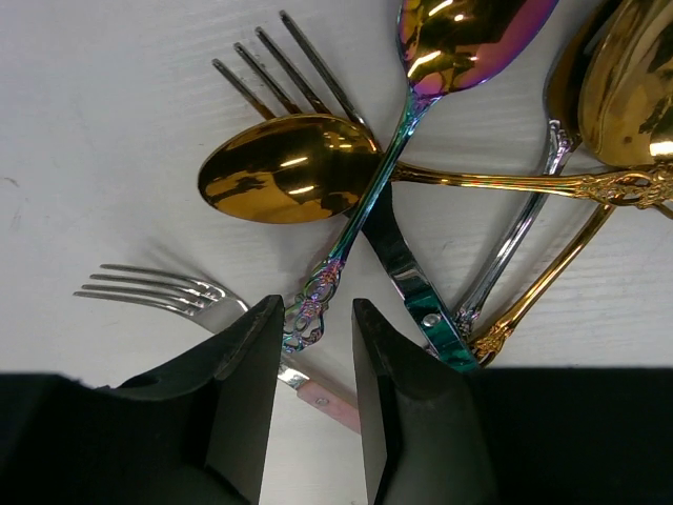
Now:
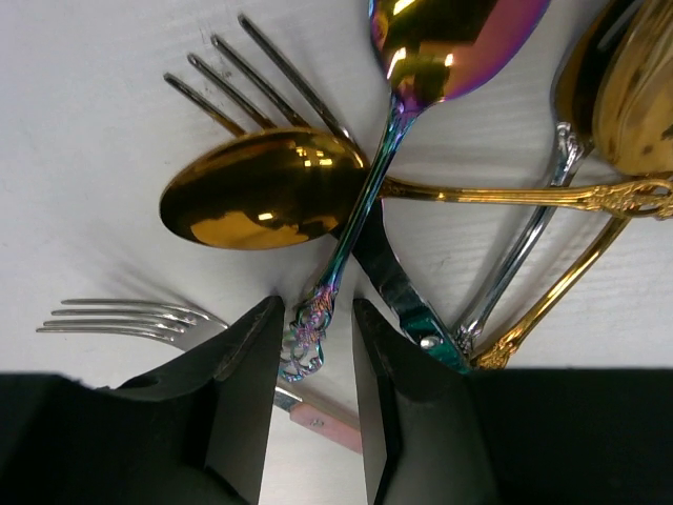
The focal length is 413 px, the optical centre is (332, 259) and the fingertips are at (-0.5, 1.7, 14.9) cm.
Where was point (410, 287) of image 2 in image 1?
[415, 268]
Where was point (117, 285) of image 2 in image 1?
[145, 259]
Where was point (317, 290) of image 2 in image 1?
[325, 263]
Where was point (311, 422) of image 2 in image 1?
[317, 400]
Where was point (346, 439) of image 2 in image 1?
[349, 419]
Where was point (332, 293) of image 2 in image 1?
[340, 267]
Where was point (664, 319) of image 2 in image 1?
[648, 308]
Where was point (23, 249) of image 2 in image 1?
[66, 220]
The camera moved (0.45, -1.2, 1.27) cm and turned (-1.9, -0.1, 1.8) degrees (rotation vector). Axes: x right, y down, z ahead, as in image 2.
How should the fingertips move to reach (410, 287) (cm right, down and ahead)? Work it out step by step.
Match in image 1: (415, 268)
Lens distortion: small
With the camera's turn undone = (415, 268) rotated by (1.9, 0.1, -1.8) degrees = (416, 252)
Parallax in y = 252 - 287 = -35 px
Pixels from centre = 252 - 259 = -7 px
Depth = (focal length × move down - pixels from centre × move ahead) / parallax = (413 × (-1.2) - (-7) × 1.27) / (-35) = (-495.6 - (-8.89)) / (-35) = -486.71 / (-35) = 13.9 cm
Right of the camera = (x - centre x) × depth / focal length = (410 - 332) × 13.9 / 413 = 2.6 cm
Down from the camera = (y - centre y) × depth / focal length = (287 - 259) × 13.9 / 413 = 0.9 cm
Offset = (right, down, depth) - fingertips = (2.6, 0.9, 13.9) - (-0.5, 1.7, 14.9) = (3.1, -0.8, -1.0) cm
Would closing now pinch that exact spot? maybe
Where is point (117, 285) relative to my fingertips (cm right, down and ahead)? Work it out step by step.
Match in image 1: (145, 259)
Lens distortion: small
With the camera's turn undone = (145, 259) rotated by (1.9, 0.1, -1.8) degrees = (146, 251)
Parallax in y = 251 - 285 = -34 px
Pixels from centre = 251 - 259 = -8 px
Depth = (focal length × move down - pixels from centre × move ahead) / parallax = (413 × (-1.2) - (-8) × 1.27) / (-34) = (-495.6 - (-10.16)) / (-34) = -485.44 / (-34) = 14.3 cm
Right of the camera = (x - centre x) × depth / focal length = (117 - 332) × 14.3 / 413 = -7.4 cm
Down from the camera = (y - centre y) × depth / focal length = (285 - 259) × 14.3 / 413 = 0.9 cm
Offset = (right, down, depth) - fingertips = (-7.4, 0.9, 14.3) - (-0.5, 1.7, 14.9) = (-6.9, -0.8, -0.6) cm
Would closing now pinch that exact spot? no
